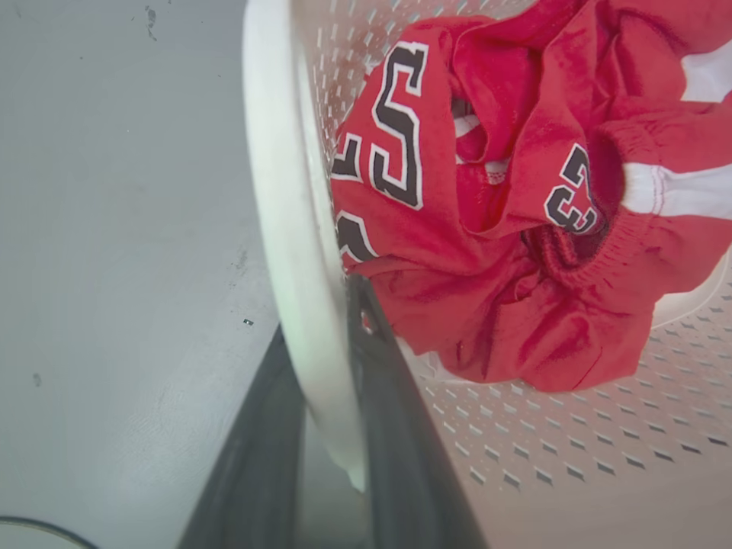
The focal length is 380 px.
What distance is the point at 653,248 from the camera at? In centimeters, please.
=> 19.7 centimeters
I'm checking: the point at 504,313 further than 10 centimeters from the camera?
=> yes
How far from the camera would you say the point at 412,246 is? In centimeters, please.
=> 20.3 centimeters
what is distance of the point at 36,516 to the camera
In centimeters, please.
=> 39.2 centimeters
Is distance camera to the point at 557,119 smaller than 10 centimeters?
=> no
